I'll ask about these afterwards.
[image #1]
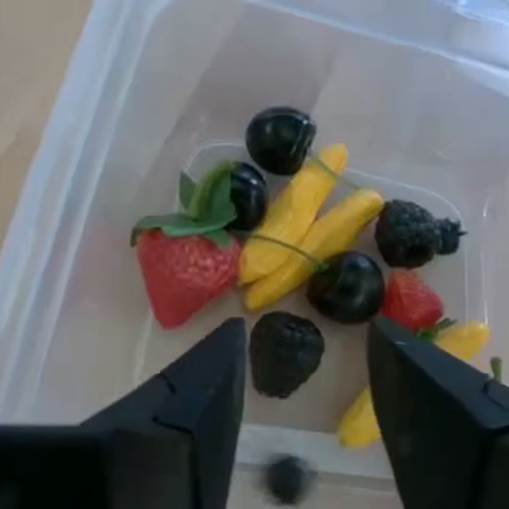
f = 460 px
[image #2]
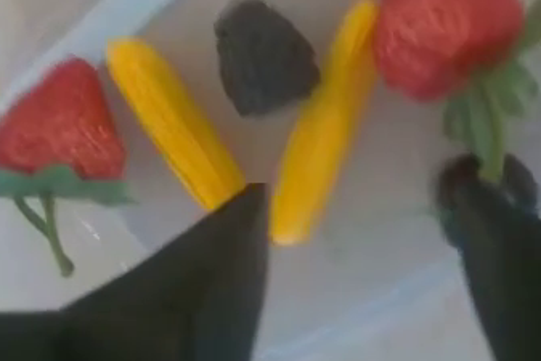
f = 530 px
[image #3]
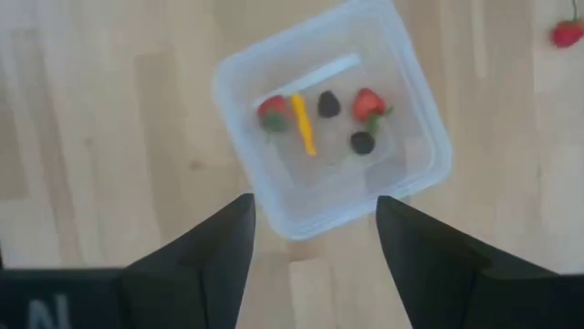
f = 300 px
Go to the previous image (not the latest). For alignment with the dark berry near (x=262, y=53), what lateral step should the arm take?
Best guess: 2.3 cm left.

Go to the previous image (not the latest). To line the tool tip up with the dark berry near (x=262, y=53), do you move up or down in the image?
It has to go up to point at the dark berry near (x=262, y=53).

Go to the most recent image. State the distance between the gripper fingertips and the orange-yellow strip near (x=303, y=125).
22.4 cm in a straight line.

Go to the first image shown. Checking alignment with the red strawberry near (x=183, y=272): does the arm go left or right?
Left for the red strawberry near (x=183, y=272).

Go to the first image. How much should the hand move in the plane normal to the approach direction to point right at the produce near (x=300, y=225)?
Just 0.5 cm right and 1.5 cm up.

